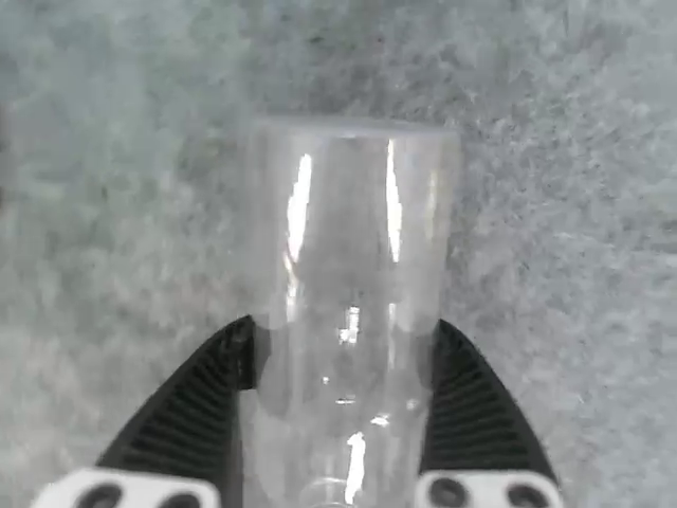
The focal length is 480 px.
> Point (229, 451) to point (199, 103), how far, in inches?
3.9 in
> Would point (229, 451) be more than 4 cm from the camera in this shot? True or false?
True
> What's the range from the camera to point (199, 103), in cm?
14.1 cm
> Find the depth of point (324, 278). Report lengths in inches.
4.7 in
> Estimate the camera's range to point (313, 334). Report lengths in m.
0.119 m
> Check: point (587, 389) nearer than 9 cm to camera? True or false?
False
